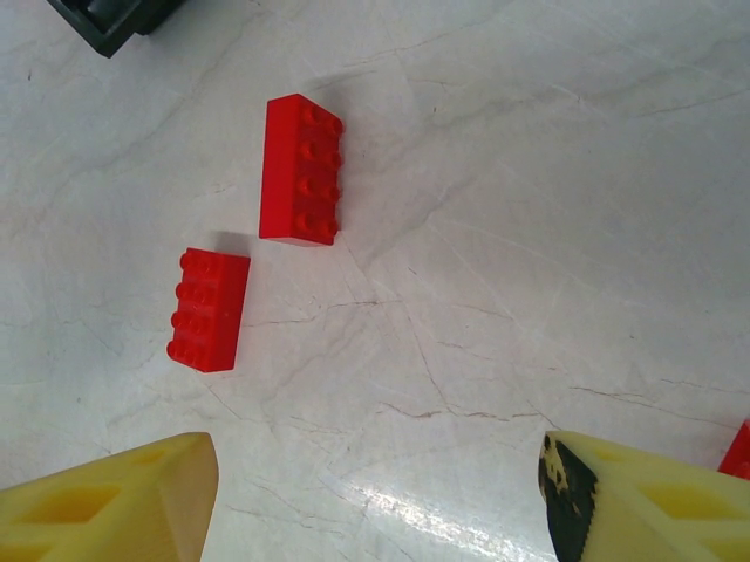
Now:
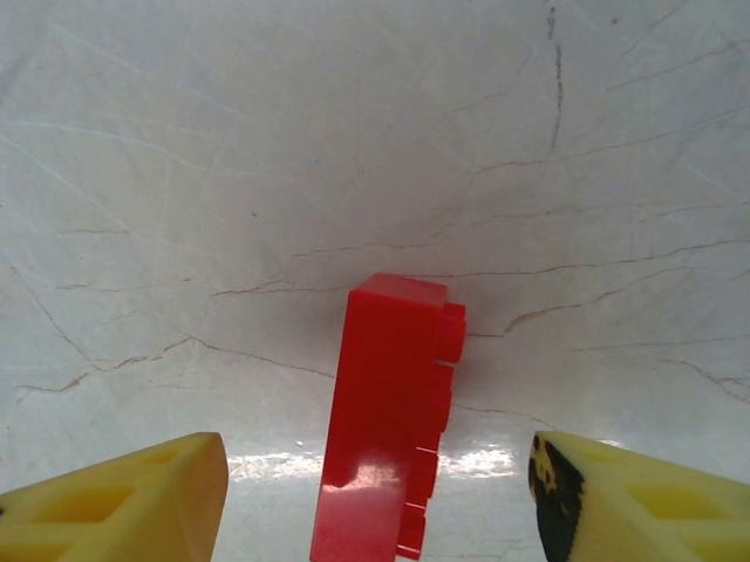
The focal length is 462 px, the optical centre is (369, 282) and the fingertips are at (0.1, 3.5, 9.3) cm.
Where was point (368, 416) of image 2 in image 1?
out of view
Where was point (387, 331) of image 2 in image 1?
out of view
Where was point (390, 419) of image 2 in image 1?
out of view
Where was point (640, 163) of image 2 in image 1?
out of view
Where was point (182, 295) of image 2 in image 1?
[543, 379]
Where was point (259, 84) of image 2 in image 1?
[667, 239]
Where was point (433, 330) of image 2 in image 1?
out of view
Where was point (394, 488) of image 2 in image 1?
out of view
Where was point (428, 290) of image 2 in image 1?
out of view
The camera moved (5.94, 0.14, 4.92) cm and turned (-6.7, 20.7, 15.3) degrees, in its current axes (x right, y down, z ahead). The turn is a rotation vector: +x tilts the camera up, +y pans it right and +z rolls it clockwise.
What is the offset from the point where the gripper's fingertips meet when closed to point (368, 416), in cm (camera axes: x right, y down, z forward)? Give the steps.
Same point in image 1: out of view, so can't triangulate
Depth ≈ 9.5 cm
Right of the camera = (x - centre x) * depth / focal length = (368 - 369) * 9.5 / 462 = 0.0 cm
Down from the camera = (y - centre y) * depth / focal length = (416 - 282) * 9.5 / 462 = 2.8 cm
From the fingertips = (right, down, depth) - fingertips = (0.0, 2.8, 9.5) - (0.1, 3.5, 9.3) = (-0.1, -0.7, 0.2) cm
Would closing now pinch that exact spot? maybe
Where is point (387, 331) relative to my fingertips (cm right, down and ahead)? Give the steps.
Same point in image 1: out of view, so can't triangulate
Depth ≈ 9.2 cm
Right of the camera = (x - centre x) * depth / focal length = (387 - 369) * 9.2 / 462 = 0.4 cm
Down from the camera = (y - centre y) * depth / focal length = (331 - 282) * 9.2 / 462 = 1.0 cm
From the fingertips = (right, down, depth) - fingertips = (0.4, 1.0, 9.2) - (0.1, 3.5, 9.3) = (0.3, -2.5, -0.1) cm
Would closing now pinch that exact spot? no
